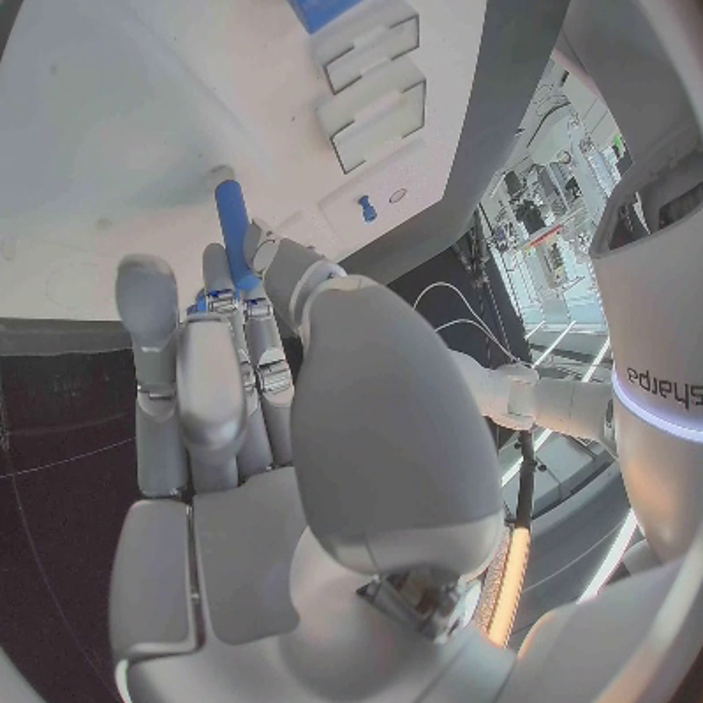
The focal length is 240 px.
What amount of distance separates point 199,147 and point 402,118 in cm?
12.9

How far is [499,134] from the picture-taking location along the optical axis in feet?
0.738

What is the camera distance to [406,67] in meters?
0.095

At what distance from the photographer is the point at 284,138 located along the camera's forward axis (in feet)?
0.400

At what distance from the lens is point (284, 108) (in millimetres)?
103

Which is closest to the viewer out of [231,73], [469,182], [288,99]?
[231,73]

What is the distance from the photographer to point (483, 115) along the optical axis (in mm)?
181

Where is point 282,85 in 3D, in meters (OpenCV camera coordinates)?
(-0.032, -0.112, 0.090)

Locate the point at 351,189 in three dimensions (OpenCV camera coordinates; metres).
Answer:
(0.003, -0.121, 0.202)

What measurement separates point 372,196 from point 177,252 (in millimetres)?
194

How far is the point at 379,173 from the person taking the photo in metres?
0.197

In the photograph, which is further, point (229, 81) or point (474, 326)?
point (474, 326)

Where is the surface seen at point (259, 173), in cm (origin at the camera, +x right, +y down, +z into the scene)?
(-6.1, -9.9, 13.7)

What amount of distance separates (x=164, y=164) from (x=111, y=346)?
0.837 feet

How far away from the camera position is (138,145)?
2.73 inches

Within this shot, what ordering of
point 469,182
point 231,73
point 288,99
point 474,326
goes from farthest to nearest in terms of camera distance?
point 474,326 → point 469,182 → point 288,99 → point 231,73

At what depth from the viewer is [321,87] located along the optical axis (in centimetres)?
10.2

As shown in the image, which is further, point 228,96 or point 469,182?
point 469,182

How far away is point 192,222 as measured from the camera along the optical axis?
5.50 inches

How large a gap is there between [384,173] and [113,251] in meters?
0.239

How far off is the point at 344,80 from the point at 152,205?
0.133m

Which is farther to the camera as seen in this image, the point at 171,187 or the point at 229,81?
the point at 171,187

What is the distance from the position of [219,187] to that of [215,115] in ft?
0.127
